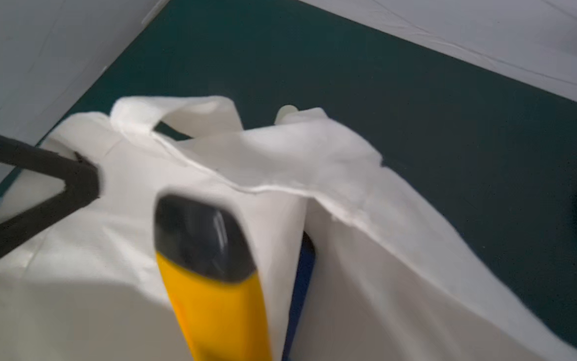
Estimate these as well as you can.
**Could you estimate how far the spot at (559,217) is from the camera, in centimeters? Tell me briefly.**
In camera coordinates, the spot at (559,217) has a depth of 40.3 cm.

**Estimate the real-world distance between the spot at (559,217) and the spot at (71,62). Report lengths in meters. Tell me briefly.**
Between the spot at (559,217) and the spot at (71,62), the distance is 0.659 m.

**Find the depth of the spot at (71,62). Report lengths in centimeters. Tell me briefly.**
The distance from the camera to the spot at (71,62) is 48.3 cm.

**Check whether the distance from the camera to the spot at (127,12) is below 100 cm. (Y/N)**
Y

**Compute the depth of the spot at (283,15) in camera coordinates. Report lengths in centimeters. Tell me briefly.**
In this image, the depth of the spot at (283,15) is roughly 56.3 cm.

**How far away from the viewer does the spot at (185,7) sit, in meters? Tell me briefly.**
The spot at (185,7) lies at roughly 0.584 m from the camera.

